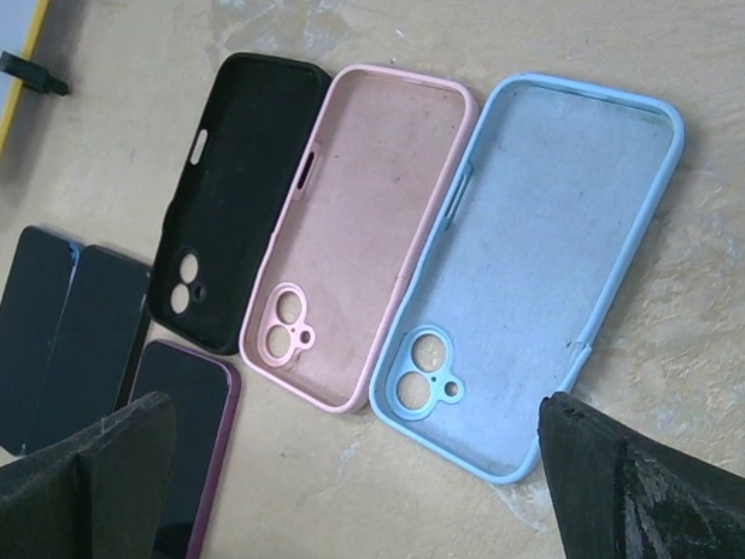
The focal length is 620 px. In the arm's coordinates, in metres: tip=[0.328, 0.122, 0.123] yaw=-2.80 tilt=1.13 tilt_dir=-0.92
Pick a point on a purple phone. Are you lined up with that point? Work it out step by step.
Purple phone: at (186, 375)
Where the gripper would land if it went straight down: (508, 413)
Error right in the picture ≈ -0.174 m
Error up in the picture ≈ 0.022 m
Picture right, in the arm's axes = (cos(yaw), sin(yaw)) = (cos(-2.80), sin(-2.80)) = (-0.942, -0.335)
Picture up, in the arm's axes = (-sin(yaw), cos(yaw)) = (0.335, -0.942)
Move = error right · picture right + error up · picture up = -0.174 · (-0.942, -0.335) + 0.022 · (0.335, -0.942) = (0.171, 0.038) m
Goal = tip + move = (0.328, 0.122) + (0.171, 0.038) = (0.499, 0.160) m
Length of the move = √(0.171² + 0.038²) = 0.175 m
Lined up (within 0.02 m)? 0.175 ≥ 0.02, so no
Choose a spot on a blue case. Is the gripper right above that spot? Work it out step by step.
Blue case: at (575, 144)
Where the gripper would land if it went straight down: (508, 413)
Error right in the picture ≈ 0.032 m
Error up in the picture ≈ 0.101 m
Picture right, in the arm's axes = (cos(yaw), sin(yaw)) = (cos(-2.80), sin(-2.80)) = (-0.942, -0.335)
Picture up, in the arm's axes = (-sin(yaw), cos(yaw)) = (0.335, -0.942)
Move = error right · picture right + error up · picture up = 0.032 · (-0.942, -0.335) + 0.101 · (0.335, -0.942) = (0.004, -0.106) m
Goal = tip + move = (0.328, 0.122) + (0.004, -0.106) = (0.332, 0.016) m
Length of the move = √(0.004² + (-0.106)²) = 0.106 m
Lined up (within 0.02 m)? 0.106 ≥ 0.02, so no
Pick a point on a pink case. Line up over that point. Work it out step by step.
Pink case: at (399, 115)
Where the gripper would land if it went straight down: (508, 413)
Error right in the picture ≈ -0.044 m
Error up in the picture ≈ 0.133 m
Picture right, in the arm's axes = (cos(yaw), sin(yaw)) = (cos(-2.80), sin(-2.80)) = (-0.942, -0.335)
Picture up, in the arm's axes = (-sin(yaw), cos(yaw)) = (0.335, -0.942)
Move = error right · picture right + error up · picture up = -0.044 · (-0.942, -0.335) + 0.133 · (0.335, -0.942) = (0.086, -0.111) m
Goal = tip + move = (0.328, 0.122) + (0.086, -0.111) = (0.414, 0.011) m
Length of the move = √(0.086² + (-0.111)²) = 0.140 m
Lined up to begin with (within 0.02 m)? 0.140 ≥ 0.02, so no
